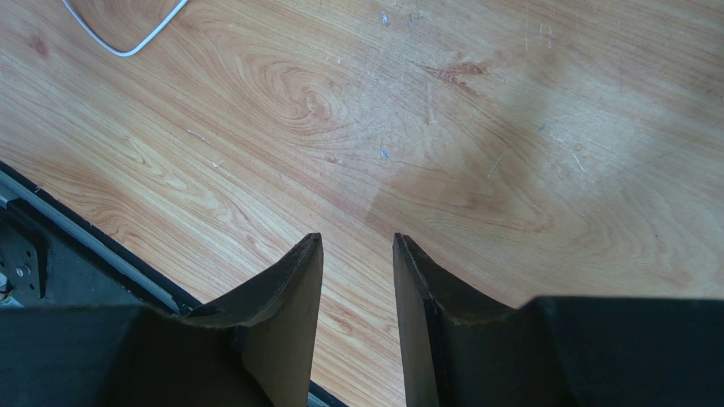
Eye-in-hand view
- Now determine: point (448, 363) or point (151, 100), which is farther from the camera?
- Point (151, 100).
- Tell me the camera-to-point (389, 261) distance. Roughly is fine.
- About 18 centimetres.
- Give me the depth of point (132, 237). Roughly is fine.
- About 26 centimetres.
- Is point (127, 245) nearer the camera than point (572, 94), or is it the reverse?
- Point (572, 94).
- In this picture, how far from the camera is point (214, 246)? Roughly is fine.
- About 23 centimetres.
